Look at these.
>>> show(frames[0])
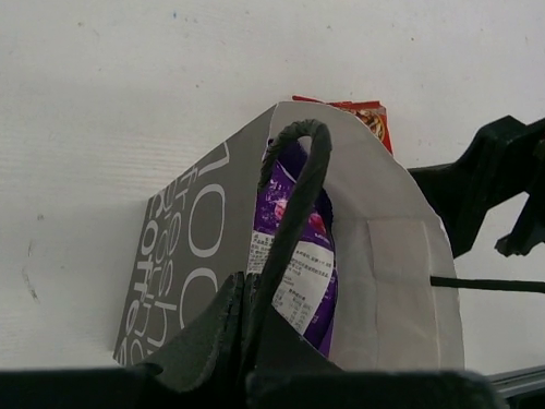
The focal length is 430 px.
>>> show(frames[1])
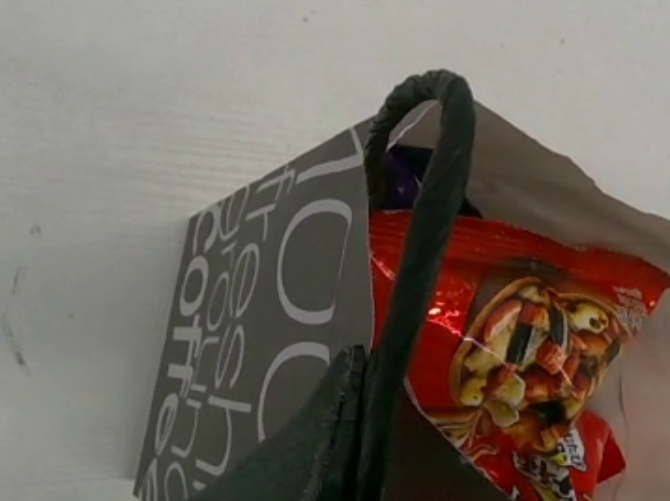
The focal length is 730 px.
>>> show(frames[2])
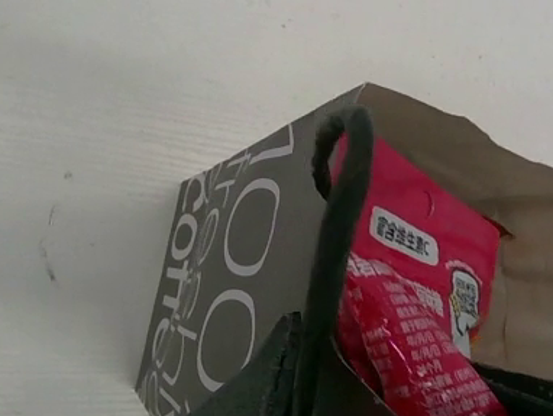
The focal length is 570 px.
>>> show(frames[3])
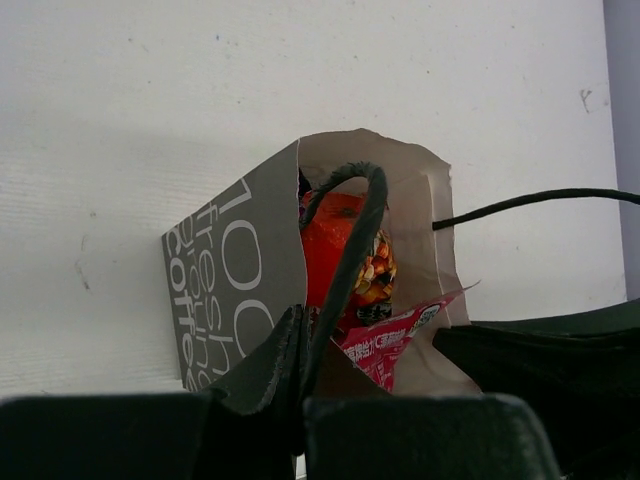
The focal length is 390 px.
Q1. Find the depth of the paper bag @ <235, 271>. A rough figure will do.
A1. 184 millimeters

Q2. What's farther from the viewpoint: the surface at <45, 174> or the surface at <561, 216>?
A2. the surface at <561, 216>

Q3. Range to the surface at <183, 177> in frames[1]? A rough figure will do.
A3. 351 millimeters

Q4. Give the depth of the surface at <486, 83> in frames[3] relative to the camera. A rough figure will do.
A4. 557 millimeters

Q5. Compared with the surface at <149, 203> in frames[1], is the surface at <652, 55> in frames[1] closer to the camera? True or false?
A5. false

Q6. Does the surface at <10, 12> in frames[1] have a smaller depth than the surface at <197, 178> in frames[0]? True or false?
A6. false

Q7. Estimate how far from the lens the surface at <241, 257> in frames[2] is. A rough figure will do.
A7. 196 millimeters

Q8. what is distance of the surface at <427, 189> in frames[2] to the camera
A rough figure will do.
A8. 146 millimeters

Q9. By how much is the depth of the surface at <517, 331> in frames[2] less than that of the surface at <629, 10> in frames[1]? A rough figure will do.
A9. 243 millimeters

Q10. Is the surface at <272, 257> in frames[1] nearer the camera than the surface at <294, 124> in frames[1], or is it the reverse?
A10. the surface at <272, 257> in frames[1]

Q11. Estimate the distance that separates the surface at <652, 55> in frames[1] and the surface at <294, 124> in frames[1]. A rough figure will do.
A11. 249 millimeters

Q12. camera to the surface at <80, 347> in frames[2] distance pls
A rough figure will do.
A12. 324 millimeters

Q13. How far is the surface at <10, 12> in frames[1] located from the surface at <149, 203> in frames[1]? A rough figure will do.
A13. 100 millimeters

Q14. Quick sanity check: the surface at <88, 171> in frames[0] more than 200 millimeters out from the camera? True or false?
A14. true

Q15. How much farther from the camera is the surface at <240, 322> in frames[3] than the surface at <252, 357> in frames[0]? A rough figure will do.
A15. 104 millimeters

